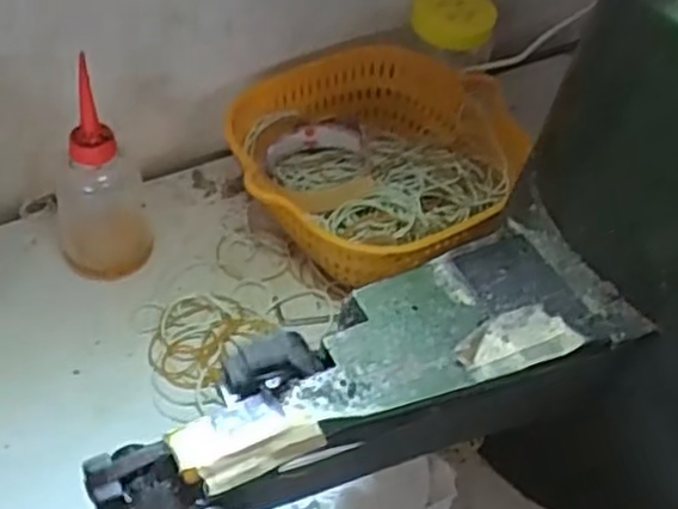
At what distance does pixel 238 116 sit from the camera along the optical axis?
0.609 meters

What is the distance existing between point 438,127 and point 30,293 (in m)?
0.343

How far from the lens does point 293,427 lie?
1.085 feet

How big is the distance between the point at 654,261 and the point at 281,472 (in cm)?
19.5

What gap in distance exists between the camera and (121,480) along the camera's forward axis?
1.096ft

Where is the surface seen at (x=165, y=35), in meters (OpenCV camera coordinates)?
(-0.129, -0.162, 0.603)

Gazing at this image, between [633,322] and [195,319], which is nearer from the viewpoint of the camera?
[633,322]

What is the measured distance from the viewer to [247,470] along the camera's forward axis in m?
0.326

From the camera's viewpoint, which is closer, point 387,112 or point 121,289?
point 121,289

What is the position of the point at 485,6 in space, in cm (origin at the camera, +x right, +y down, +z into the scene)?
(12.0, -20.3, 67.1)

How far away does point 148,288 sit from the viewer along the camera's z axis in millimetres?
588

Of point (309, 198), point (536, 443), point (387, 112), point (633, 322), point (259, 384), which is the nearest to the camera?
point (259, 384)

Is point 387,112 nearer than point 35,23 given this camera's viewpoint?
No

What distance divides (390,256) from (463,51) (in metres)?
0.233

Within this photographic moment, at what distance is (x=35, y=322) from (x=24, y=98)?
0.157 meters

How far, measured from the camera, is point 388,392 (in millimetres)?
348

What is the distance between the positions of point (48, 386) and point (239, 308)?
13.7 centimetres

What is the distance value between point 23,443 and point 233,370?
243 millimetres

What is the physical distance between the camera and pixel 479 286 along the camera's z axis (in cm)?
38.7

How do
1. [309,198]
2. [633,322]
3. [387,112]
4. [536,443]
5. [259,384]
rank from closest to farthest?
1. [259,384]
2. [633,322]
3. [536,443]
4. [309,198]
5. [387,112]

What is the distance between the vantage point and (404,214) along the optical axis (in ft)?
1.876

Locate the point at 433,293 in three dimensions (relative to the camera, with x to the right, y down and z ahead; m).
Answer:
(0.044, 0.018, 0.382)

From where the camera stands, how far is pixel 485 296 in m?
0.383
